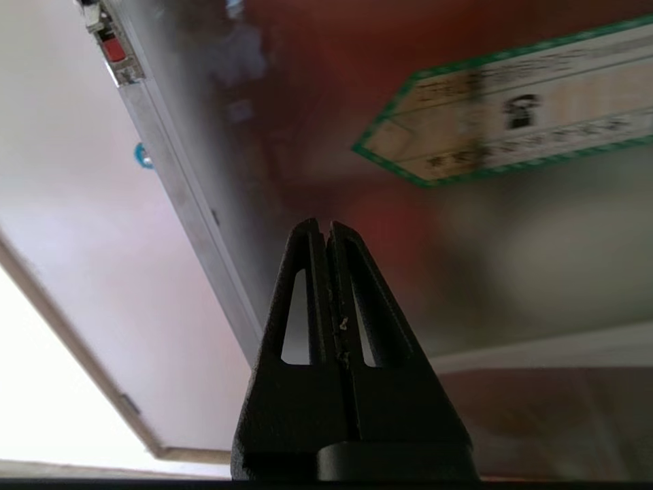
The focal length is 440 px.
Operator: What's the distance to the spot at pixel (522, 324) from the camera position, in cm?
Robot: 57.2
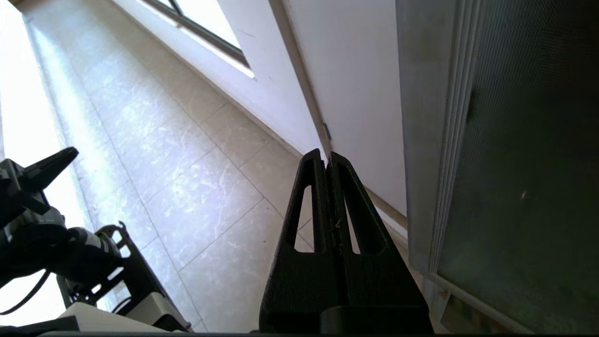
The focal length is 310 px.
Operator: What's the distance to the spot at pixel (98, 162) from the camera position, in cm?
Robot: 241.7
